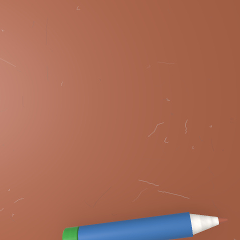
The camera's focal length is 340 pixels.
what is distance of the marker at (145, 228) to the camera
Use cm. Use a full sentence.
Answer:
The depth of the marker at (145, 228) is 23.8 cm.
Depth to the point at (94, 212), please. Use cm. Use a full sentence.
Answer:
The camera is separated from the point at (94, 212) by 25.9 cm.
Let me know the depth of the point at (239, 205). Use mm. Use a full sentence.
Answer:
In camera coordinates, the point at (239, 205) has a depth of 246 mm.
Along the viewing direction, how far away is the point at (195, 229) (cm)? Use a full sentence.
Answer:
The estimated depth of the point at (195, 229) from the camera is 23.5 cm.
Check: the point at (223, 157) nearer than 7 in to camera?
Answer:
No
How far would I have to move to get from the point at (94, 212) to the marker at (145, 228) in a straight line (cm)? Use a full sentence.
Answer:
The actual distance between the point at (94, 212) and the marker at (145, 228) is close to 4.3 cm.
